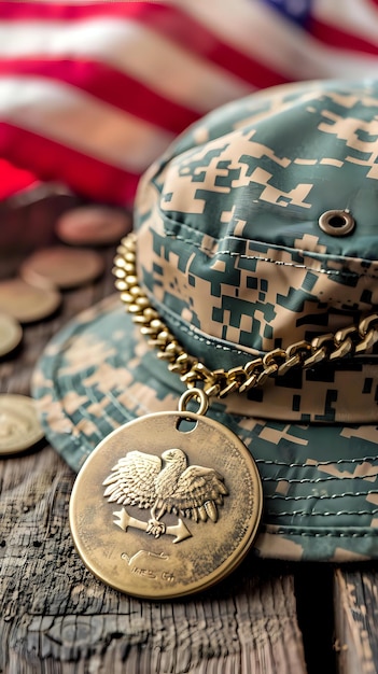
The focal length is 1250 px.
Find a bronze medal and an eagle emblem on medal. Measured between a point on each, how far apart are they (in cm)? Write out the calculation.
Bronze medal: at (165, 506), depth: about 38.1 cm
Eagle emblem on medal: at (164, 492), depth: about 38.3 cm
Offset across the image: about 0.4 cm
Depth offset = 38.3 - 38.1 = 0.2 cm
Total distance = sqrt(offset across the image^2 + depth offset^2) = sqrt(0.4^2 + 0.2^2) = 0.4 cm
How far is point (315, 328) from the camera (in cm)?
38.4
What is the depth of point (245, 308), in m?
0.391
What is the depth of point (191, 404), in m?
0.414
